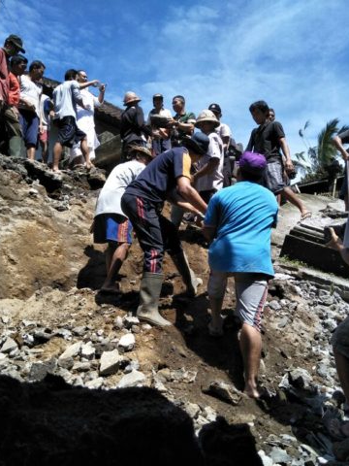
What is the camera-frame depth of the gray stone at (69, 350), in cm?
428.5
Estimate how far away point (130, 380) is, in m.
3.910
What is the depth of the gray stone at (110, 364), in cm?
404.7
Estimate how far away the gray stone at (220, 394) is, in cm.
391.4
